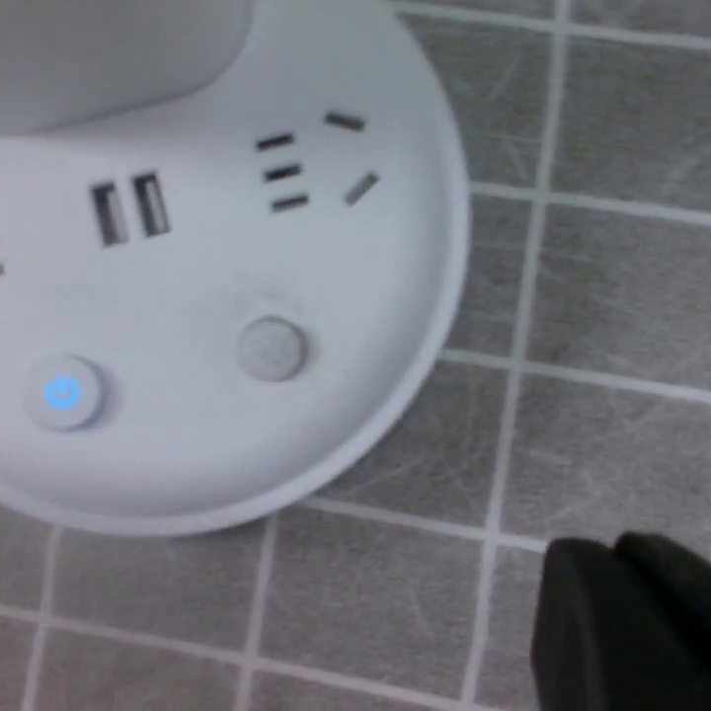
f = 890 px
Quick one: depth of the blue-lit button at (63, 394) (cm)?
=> I'd say 17.3cm.
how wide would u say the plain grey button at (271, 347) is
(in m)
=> Around 0.013m, I'd say.
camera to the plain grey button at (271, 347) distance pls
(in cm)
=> Roughly 17.2cm from the viewpoint.
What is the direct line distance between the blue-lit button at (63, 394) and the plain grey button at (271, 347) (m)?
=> Somewhere around 0.041m.
